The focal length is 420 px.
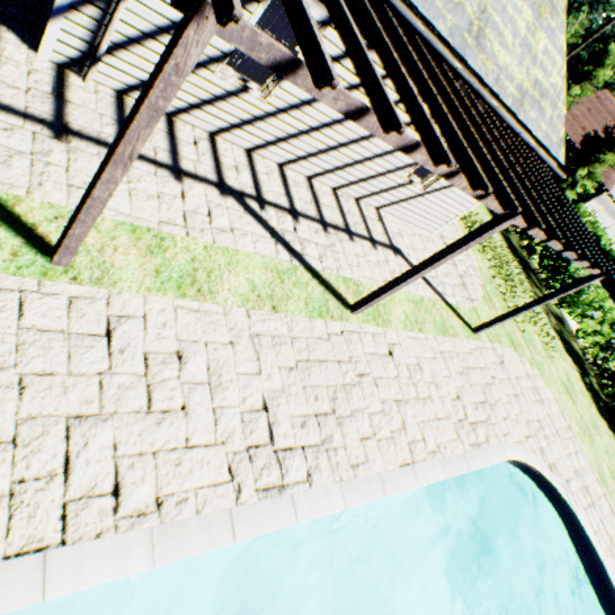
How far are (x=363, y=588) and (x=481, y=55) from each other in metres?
9.98

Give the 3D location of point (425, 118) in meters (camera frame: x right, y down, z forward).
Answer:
(1.14, -1.85, 4.06)

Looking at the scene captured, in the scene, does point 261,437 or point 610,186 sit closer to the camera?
point 261,437

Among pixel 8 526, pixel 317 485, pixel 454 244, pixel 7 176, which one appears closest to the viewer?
pixel 8 526

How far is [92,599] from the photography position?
17.3ft

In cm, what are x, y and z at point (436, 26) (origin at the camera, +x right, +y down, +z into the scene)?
(189, -415, 607)

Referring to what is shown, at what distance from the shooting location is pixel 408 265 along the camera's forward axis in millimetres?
10100

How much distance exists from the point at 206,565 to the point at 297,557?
1.90m

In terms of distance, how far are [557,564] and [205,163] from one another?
1152cm

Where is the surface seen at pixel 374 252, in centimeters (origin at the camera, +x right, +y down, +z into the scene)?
(144, -122, 921)

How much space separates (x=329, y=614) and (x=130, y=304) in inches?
263

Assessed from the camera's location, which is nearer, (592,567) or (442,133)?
(442,133)

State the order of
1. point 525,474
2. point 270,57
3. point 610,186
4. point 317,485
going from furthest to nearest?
point 610,186, point 525,474, point 317,485, point 270,57

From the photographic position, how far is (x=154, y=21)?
520cm

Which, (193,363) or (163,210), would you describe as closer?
(193,363)

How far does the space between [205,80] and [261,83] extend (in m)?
1.13

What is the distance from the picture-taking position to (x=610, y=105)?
3843 cm

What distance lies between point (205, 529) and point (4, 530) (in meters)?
1.65

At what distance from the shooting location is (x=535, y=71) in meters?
8.40

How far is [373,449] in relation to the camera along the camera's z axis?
6242mm

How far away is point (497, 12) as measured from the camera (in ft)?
23.2

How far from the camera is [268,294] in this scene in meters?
6.21

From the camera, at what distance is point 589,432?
13.3 m
